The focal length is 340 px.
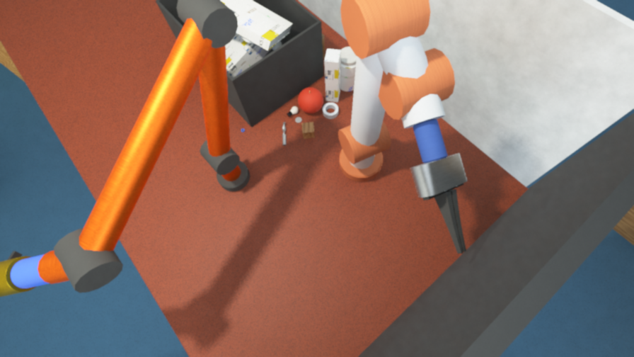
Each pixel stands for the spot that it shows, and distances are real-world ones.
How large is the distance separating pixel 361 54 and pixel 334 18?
1197mm

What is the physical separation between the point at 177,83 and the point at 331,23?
50.53 inches

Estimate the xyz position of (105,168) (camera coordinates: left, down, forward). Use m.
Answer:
(0.645, -0.031, 1.028)

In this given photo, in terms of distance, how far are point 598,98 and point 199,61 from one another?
0.972 metres

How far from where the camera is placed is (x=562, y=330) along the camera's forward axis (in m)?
1.329

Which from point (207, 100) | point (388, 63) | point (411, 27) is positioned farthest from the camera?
point (207, 100)

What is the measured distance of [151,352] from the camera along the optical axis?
1.370 meters

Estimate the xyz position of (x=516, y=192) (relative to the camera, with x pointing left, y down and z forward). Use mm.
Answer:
(-552, 38, 933)

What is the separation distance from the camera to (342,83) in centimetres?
106.4

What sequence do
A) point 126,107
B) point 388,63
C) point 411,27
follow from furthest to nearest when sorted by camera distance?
point 126,107 > point 388,63 > point 411,27

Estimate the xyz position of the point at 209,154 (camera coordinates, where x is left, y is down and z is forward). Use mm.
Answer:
(264, -58, 834)

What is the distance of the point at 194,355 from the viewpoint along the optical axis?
0.810 meters

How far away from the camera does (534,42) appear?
91.0cm

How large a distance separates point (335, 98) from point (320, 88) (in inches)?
2.99

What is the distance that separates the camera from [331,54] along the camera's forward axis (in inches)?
36.57

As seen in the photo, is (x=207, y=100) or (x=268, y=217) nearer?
(x=207, y=100)

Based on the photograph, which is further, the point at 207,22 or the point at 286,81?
the point at 286,81

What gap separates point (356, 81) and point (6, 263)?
2.195 feet

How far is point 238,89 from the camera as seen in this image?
0.898 meters

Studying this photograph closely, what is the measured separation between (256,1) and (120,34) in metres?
0.533

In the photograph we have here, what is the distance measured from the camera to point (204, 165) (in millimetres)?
1015

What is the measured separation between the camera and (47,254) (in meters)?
0.535

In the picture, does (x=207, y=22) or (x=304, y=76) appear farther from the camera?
(x=304, y=76)
